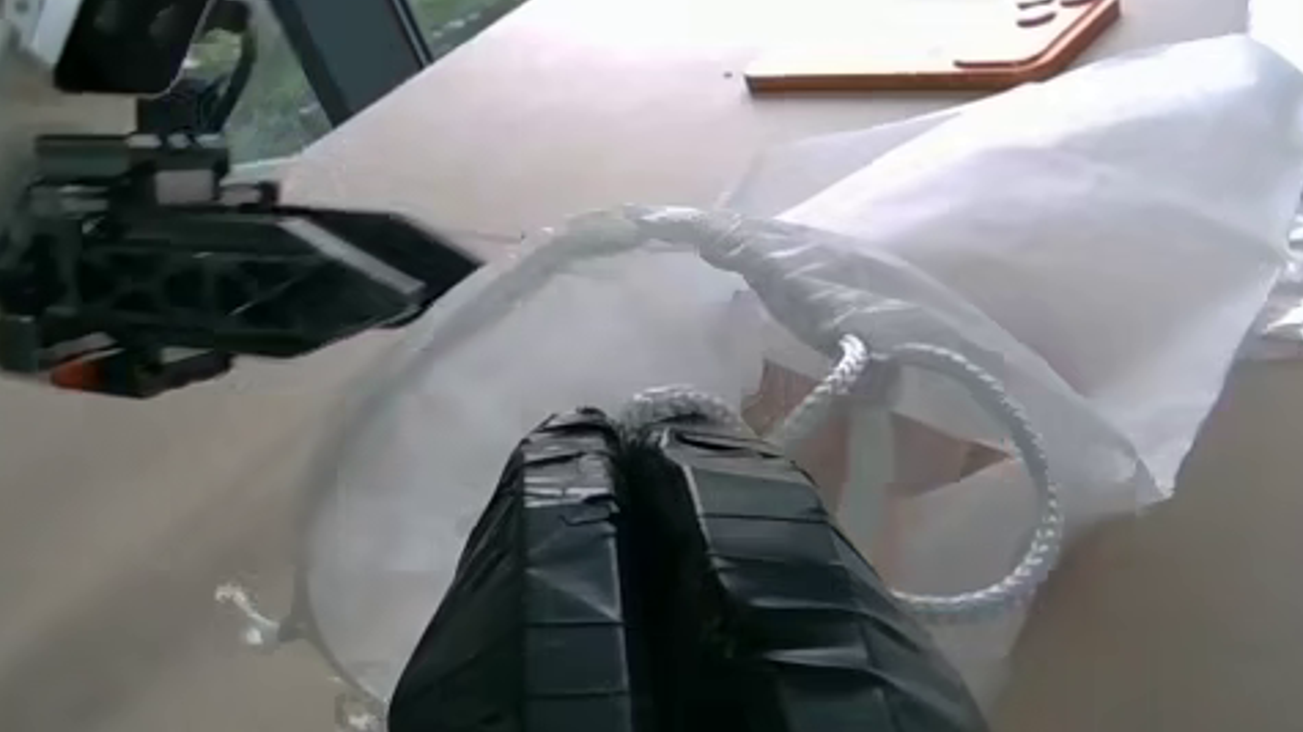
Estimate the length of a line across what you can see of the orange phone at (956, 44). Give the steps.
Actual span ≈ 15.5 cm
Opposite edges: (751, 63), (1101, 32)
Apparent span = √((1101 − 751)² + (63 − 32)²) = 351 px
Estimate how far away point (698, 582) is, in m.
0.068
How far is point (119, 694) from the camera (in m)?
0.323
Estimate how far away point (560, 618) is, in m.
0.064
